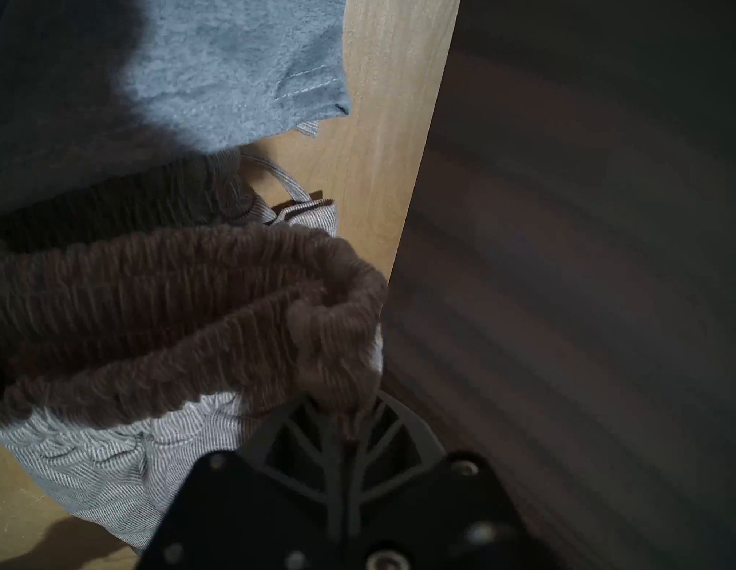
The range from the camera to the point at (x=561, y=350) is 0.763m.
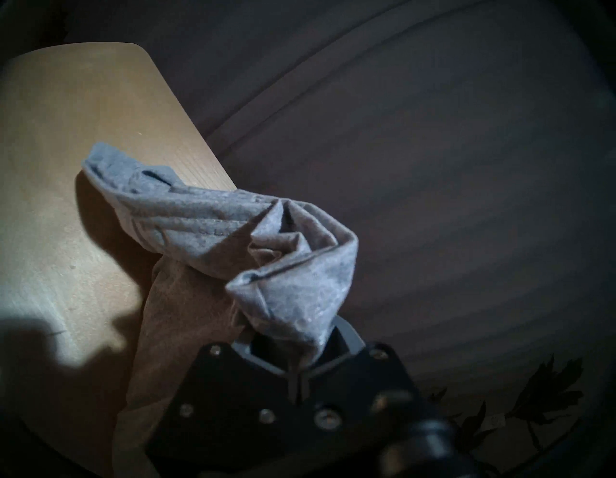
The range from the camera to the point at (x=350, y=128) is 0.707m.
